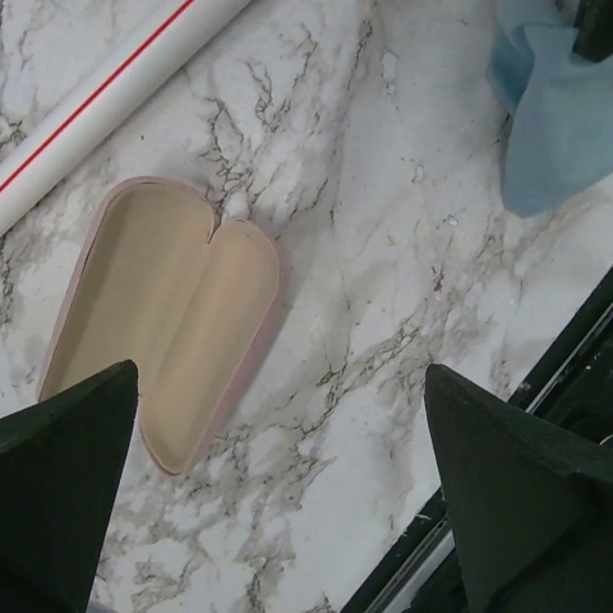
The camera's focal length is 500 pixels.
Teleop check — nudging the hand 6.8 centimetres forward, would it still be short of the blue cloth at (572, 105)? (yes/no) yes
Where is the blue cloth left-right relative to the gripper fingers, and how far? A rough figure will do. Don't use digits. twelve centimetres right
